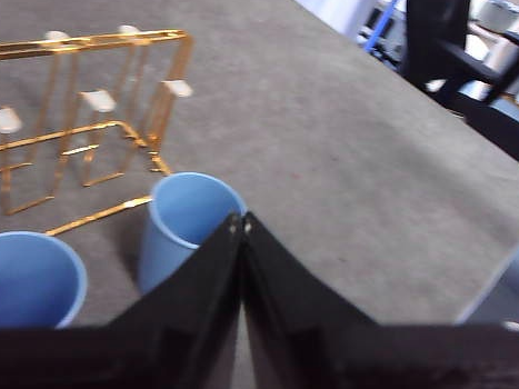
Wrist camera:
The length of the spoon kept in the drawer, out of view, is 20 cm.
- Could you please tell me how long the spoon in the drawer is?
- The spoon in the drawer is 20 cm long.
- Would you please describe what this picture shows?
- Two blue cups stand beside a gold-coloured wire rack with pale tips, with a dark gripper in the foreground and some blurry dark objects in the background.
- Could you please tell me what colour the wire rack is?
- Gold or brass
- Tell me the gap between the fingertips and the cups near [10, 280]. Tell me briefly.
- 283 millimetres.
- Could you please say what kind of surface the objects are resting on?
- A plain grey-brown surface
